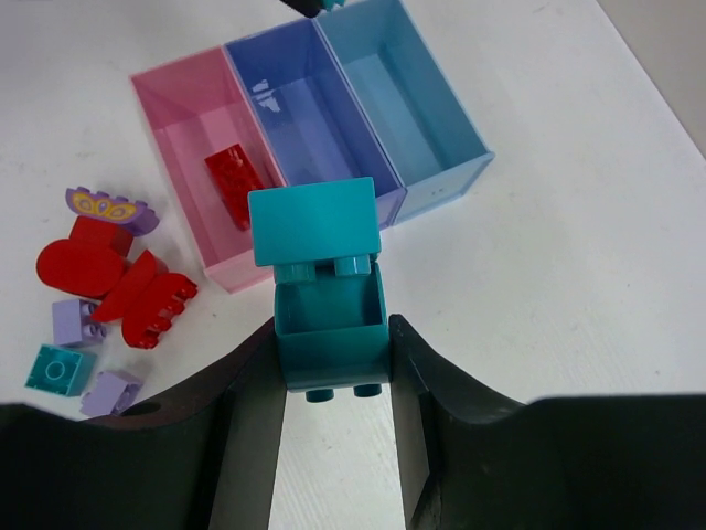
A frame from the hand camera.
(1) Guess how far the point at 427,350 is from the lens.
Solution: 107mm from the camera.
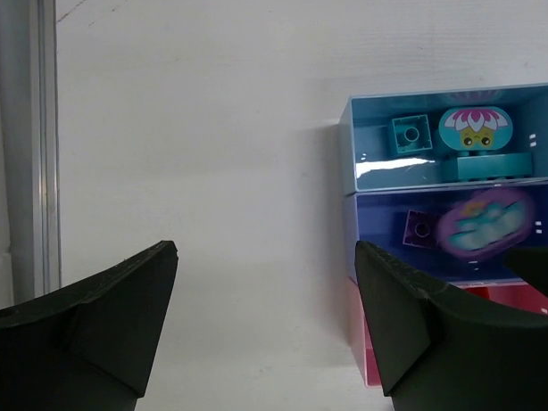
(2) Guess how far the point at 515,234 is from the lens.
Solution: 289mm from the camera.
